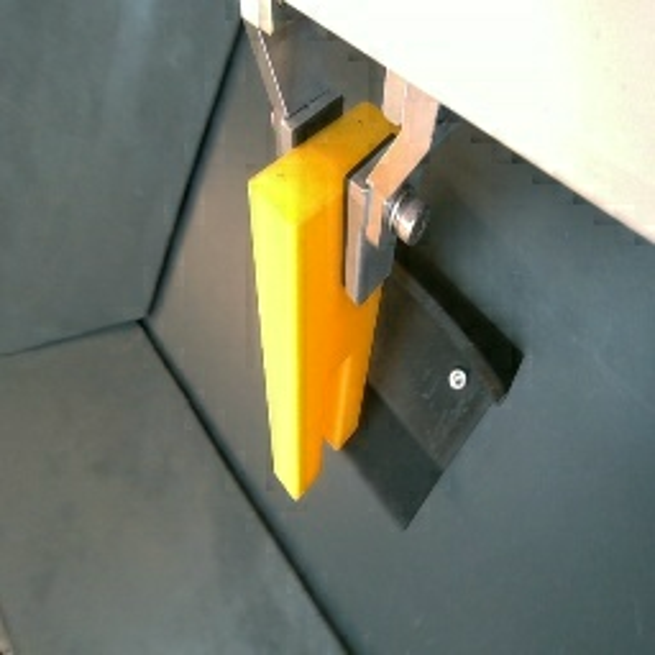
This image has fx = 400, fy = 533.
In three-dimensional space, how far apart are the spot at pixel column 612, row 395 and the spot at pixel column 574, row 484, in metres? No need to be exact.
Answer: Estimated: 0.05 metres.
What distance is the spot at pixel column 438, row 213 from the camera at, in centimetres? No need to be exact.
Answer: Roughly 26 centimetres.
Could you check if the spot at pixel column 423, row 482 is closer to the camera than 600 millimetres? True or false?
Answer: True.
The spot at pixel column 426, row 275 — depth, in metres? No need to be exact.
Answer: The spot at pixel column 426, row 275 sits about 0.24 metres away.
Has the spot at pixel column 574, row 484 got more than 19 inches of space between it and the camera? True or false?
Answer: False.
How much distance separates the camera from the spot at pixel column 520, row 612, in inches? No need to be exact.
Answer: That's 10 inches.
